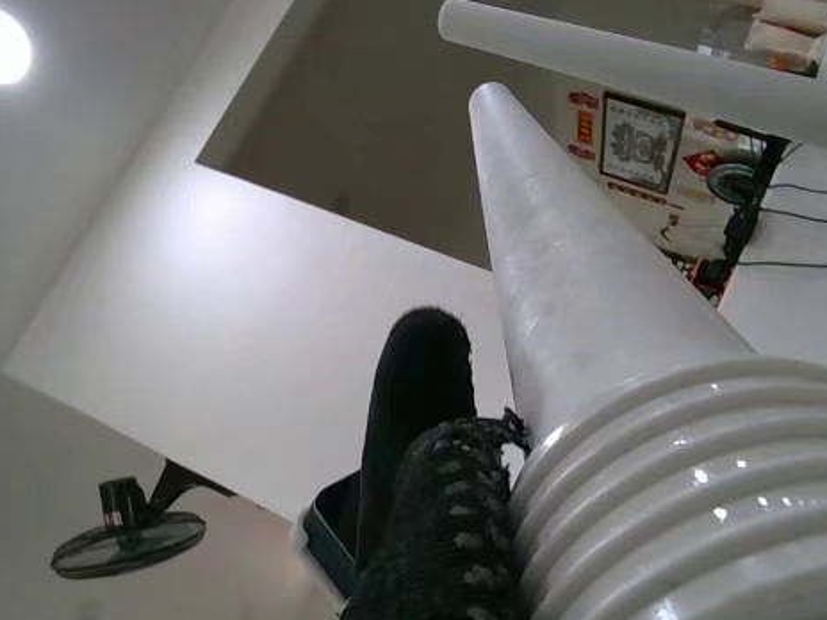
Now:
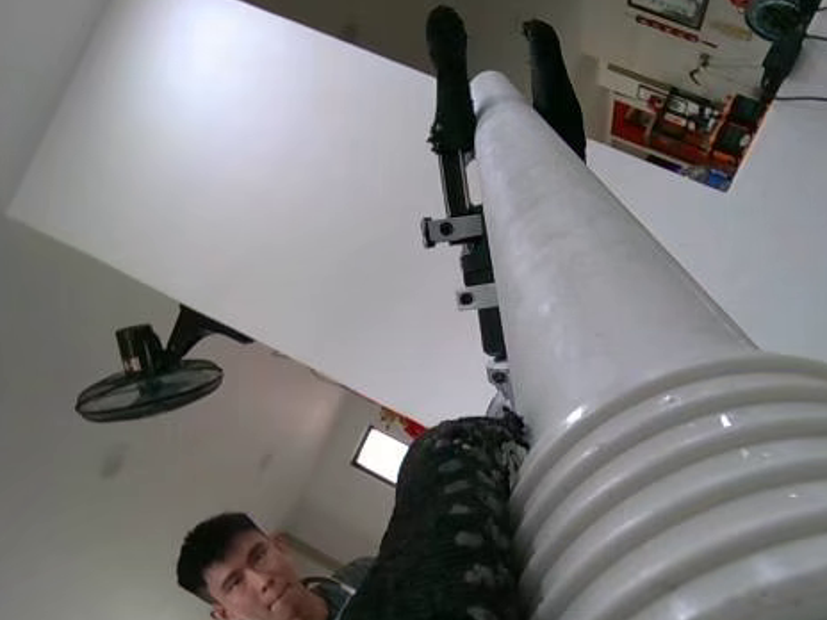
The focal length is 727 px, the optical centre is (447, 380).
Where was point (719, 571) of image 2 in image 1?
on the gripper
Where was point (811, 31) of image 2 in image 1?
[765, 204]
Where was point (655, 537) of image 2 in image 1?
on the gripper
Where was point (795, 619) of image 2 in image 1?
on the gripper
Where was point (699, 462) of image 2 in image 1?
moved
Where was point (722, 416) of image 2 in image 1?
moved
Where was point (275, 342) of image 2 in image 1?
[255, 498]
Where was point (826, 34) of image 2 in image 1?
[778, 208]
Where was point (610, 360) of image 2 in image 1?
on the gripper
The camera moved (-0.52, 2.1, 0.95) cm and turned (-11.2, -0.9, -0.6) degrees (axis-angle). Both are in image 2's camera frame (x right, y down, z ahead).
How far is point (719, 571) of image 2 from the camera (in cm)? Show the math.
Same point in image 1: it moves with the camera, so can't triangulate
Depth ≈ 6.6 cm
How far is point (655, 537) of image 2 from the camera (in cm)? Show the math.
Same point in image 1: it moves with the camera, so can't triangulate
Depth ≈ 7.0 cm
